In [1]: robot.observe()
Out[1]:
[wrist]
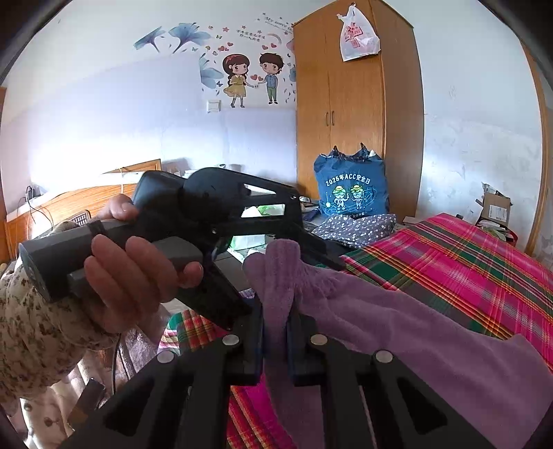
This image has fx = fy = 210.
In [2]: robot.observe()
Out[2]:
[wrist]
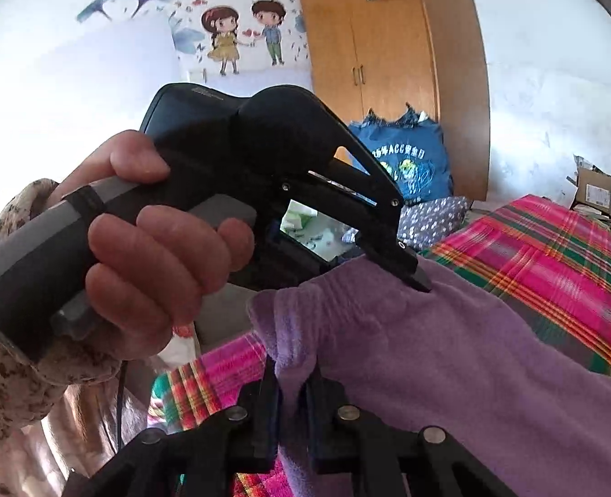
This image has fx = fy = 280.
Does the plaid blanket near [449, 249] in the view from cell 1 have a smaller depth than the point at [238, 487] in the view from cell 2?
nope

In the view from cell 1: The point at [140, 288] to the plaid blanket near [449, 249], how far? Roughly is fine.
about 0.47 metres

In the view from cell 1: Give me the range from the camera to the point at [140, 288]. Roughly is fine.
about 0.10 metres

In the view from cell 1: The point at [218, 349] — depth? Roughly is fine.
about 0.07 metres

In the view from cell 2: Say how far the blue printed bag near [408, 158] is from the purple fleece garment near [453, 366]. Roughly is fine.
about 0.65 metres

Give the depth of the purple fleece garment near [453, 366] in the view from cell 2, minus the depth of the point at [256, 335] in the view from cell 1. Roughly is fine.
0.05 metres

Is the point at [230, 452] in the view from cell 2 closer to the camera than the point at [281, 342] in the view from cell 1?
yep

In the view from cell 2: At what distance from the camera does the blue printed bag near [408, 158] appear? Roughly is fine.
about 0.67 metres

